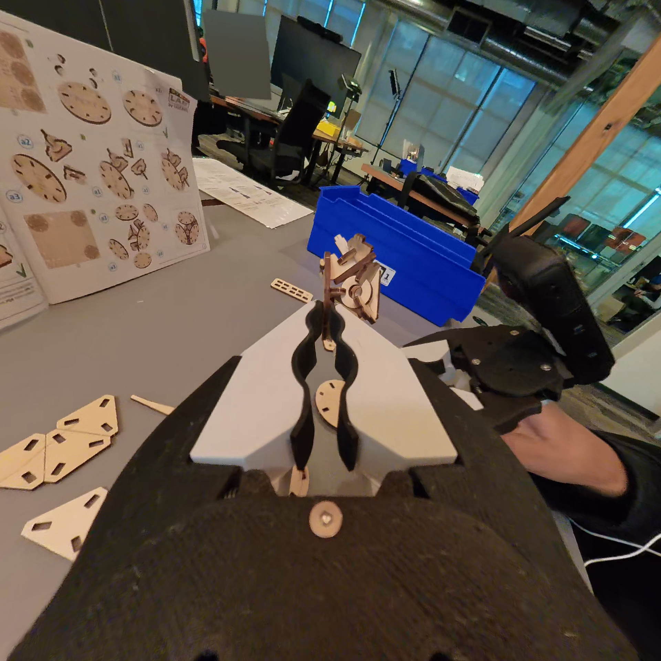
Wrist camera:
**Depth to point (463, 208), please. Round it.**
About 1.4 m

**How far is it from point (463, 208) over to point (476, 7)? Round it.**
About 4.8 m

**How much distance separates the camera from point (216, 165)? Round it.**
About 0.6 m

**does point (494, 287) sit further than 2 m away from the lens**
Yep

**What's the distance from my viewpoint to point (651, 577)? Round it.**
About 0.2 m

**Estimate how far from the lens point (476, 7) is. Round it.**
About 3.9 m

